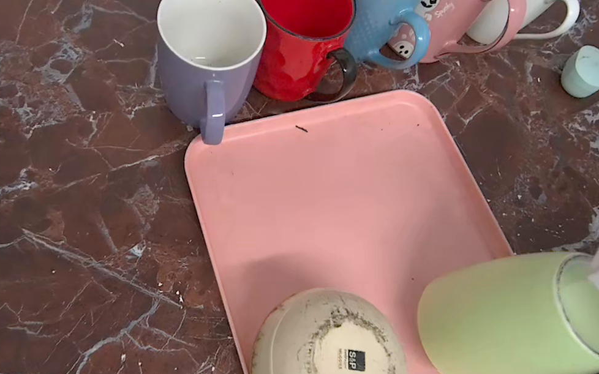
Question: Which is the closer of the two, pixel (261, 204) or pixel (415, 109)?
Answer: Pixel (261, 204).

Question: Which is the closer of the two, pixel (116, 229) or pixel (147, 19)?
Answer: Pixel (116, 229).

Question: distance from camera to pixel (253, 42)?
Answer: 35.4 cm.

